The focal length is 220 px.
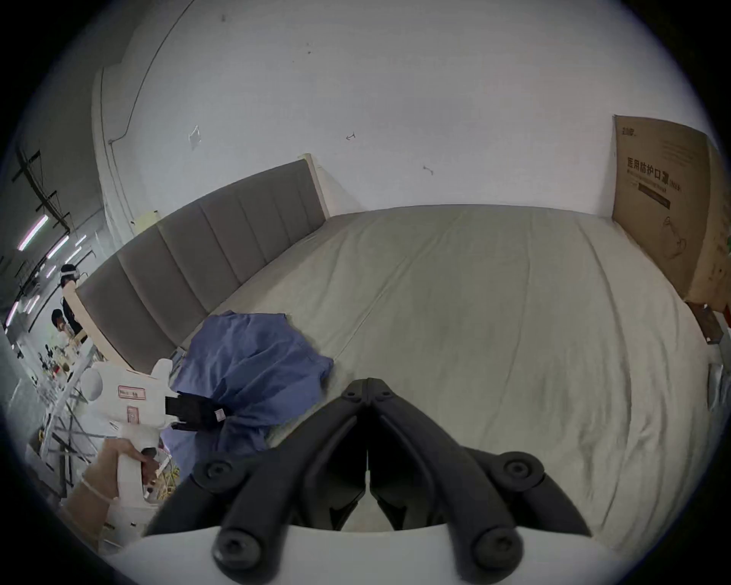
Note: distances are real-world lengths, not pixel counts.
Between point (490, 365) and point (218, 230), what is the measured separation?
0.830 m

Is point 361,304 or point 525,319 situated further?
point 361,304

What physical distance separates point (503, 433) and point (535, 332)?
17.6cm

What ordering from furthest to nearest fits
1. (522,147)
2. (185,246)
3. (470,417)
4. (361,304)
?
(522,147), (185,246), (361,304), (470,417)

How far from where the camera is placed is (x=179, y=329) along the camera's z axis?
1.667 ft

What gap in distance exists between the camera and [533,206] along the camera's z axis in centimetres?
70.2

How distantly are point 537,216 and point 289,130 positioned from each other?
1.249m

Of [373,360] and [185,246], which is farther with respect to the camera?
[185,246]

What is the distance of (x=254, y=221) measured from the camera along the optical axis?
743mm

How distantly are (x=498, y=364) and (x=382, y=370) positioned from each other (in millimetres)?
168

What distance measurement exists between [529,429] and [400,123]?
1.051 m

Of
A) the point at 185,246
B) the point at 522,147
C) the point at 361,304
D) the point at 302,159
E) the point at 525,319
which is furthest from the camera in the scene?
the point at 302,159

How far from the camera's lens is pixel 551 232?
500 mm

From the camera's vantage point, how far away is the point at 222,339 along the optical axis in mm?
446

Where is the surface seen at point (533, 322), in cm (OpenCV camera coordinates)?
(28.2, 4.9, 28.9)

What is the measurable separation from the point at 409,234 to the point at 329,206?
639 millimetres

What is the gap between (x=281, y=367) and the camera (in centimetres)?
33.9

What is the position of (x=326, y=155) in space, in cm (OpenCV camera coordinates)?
(-19.9, -69.9, 95.4)

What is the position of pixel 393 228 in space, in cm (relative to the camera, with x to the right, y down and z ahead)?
(10.2, -23.4, 76.1)

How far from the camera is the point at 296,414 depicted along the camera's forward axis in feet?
0.888

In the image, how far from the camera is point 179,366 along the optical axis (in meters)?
0.404

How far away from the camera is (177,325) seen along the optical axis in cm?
50.4

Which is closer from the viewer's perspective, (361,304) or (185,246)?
(361,304)
